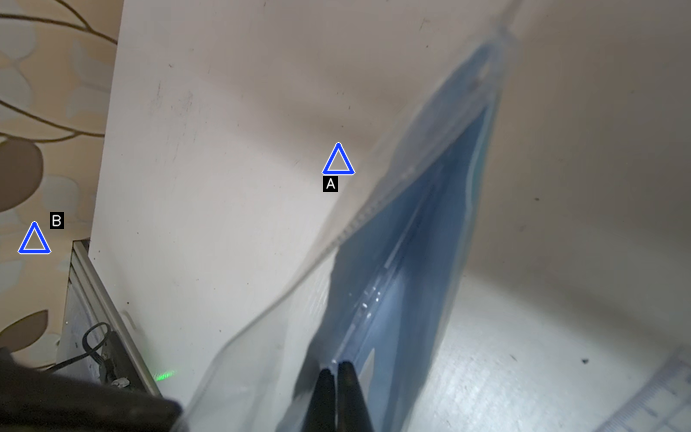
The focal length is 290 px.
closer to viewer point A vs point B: point A
